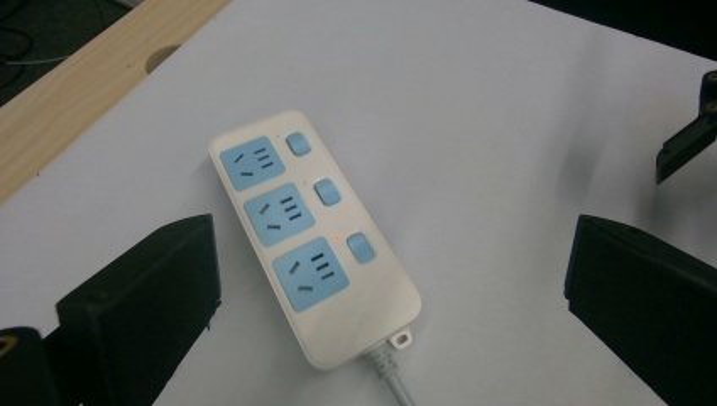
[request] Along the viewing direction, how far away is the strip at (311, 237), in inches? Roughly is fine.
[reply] 9 inches
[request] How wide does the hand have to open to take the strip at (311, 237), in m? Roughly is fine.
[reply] 0.07 meters
